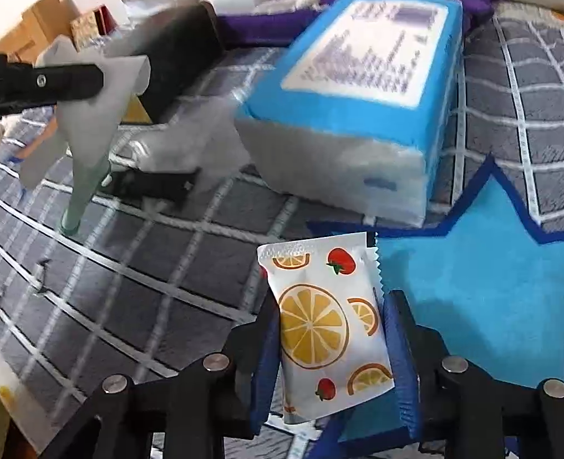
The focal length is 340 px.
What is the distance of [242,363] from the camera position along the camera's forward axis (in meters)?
0.08

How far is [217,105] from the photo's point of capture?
25.5 cm

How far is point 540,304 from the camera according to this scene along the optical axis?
0.364ft

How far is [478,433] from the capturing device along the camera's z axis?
0.159 feet

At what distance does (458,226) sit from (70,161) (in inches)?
12.60

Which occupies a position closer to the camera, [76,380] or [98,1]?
[76,380]

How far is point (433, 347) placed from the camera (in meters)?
0.08

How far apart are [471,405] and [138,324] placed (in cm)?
16.0

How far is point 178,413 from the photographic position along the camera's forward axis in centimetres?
6.2

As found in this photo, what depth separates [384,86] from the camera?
0.13 meters

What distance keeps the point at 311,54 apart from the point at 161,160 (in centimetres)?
13.3

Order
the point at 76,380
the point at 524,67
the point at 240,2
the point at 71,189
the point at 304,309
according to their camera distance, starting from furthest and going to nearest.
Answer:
the point at 240,2, the point at 71,189, the point at 524,67, the point at 76,380, the point at 304,309

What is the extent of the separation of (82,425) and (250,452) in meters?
0.09

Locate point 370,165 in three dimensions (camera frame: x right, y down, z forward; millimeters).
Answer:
(35, -26, 133)

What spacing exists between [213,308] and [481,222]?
13.6 centimetres

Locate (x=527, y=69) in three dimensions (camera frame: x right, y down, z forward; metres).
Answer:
(0.186, -0.125, 0.192)

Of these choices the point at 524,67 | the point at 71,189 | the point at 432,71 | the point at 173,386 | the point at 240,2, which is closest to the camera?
the point at 173,386

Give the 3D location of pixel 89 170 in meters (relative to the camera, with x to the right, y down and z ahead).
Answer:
(-0.104, -0.030, 0.160)

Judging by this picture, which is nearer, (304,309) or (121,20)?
(304,309)

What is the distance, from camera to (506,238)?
0.13 meters

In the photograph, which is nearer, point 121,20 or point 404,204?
point 404,204

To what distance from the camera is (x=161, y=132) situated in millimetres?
255

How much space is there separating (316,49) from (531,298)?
0.16 m
